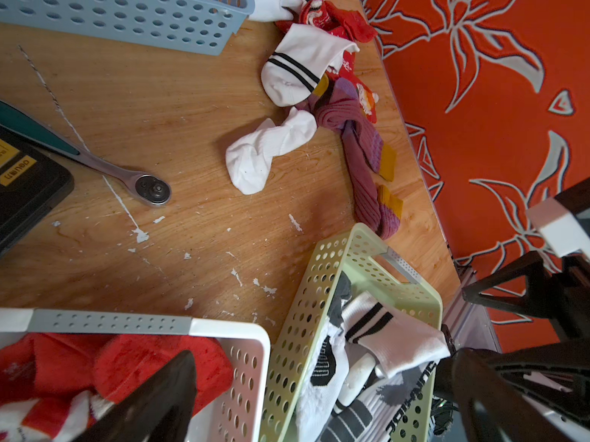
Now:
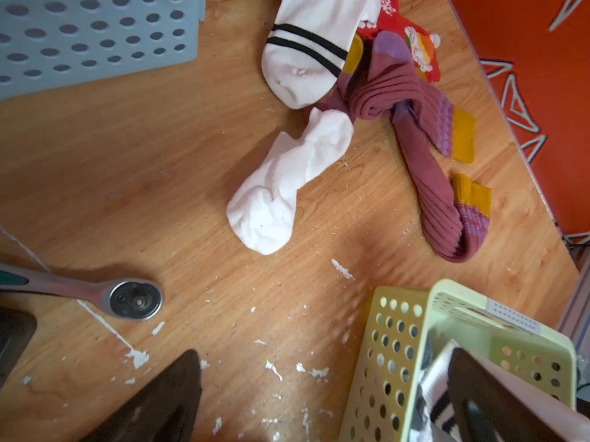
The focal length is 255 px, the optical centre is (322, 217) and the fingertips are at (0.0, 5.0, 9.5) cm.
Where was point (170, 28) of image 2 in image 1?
[213, 31]
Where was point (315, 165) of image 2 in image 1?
[288, 143]
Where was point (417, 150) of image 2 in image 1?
[356, 158]
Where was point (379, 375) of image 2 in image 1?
[311, 292]
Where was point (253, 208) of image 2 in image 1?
[243, 156]
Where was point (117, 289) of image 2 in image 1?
[142, 178]
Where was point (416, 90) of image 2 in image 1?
[359, 116]
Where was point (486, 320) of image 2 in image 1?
[390, 275]
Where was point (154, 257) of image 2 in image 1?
[165, 170]
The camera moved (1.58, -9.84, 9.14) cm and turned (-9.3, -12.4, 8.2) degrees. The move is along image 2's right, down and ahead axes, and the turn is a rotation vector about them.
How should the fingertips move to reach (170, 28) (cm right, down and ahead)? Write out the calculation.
Same point in image 1: (213, 31)
Lens distortion: small
Without the rotation = (213, 31) rotated by (9.3, 12.4, -8.2) degrees = (235, -6)
Disparity in x = 235 − 170 = 65 px
Pixels from centre = 235 − 322 = -87 px
Depth = (focal length × move right − pixels from centre × move ahead) ÷ disparity = (255 × 1.58 − (-87) × 9.14) ÷ 65 = (402.9 − (-795.18)) ÷ 65 = 1198.08 ÷ 65 = 18.4 cm
Right of the camera ≈ -11.0 cm
Down from the camera ≈ -12.8 cm
Offset = (right, down, depth) − fingertips = (-11.0, -12.8, 18.4) − (0.0, 5.0, 9.5) = (-11.0, -17.8, 8.9) cm
If I closed now, would that point be between the fingertips? no
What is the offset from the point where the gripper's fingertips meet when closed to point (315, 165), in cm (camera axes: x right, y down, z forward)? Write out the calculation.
Same point in image 1: (288, 143)
Lens distortion: small
Without the rotation = (288, 143) rotated by (9.3, 12.4, -8.2) degrees = (329, 99)
Disparity in y = 99 − 165 = -66 px
Pixels from centre = 99 − 217 = -118 px
Depth = (focal length × move down − pixels from centre × move ahead) ÷ disparity = (255 × (-9.84) − (-118) × 9.14) ÷ (-66) = (-2509.2 − (-1078.52)) ÷ (-66) = -1430.68 ÷ (-66) = 21.7 cm
Right of the camera ≈ -0.6 cm
Down from the camera ≈ -4.2 cm
Offset = (right, down, depth) − fingertips = (-0.6, -4.2, 21.7) − (0.0, 5.0, 9.5) = (-0.6, -9.2, 12.2) cm
If I closed now, would that point be between the fingertips? no
